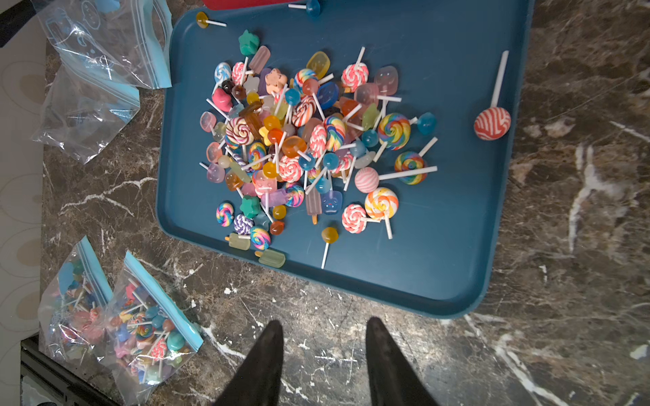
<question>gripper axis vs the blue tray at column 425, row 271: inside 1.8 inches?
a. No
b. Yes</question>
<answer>a</answer>
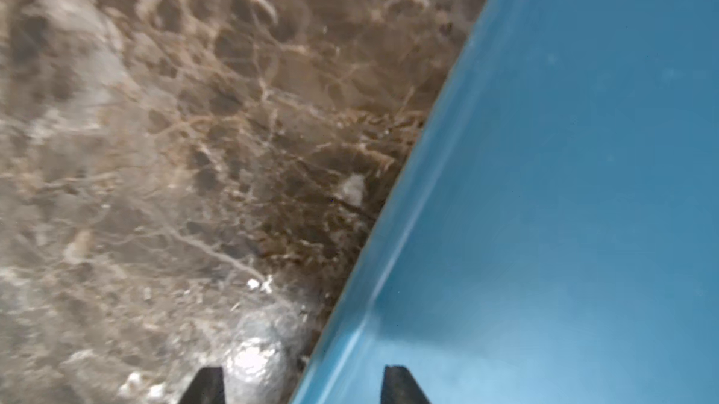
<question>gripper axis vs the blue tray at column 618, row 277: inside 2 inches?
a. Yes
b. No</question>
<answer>b</answer>
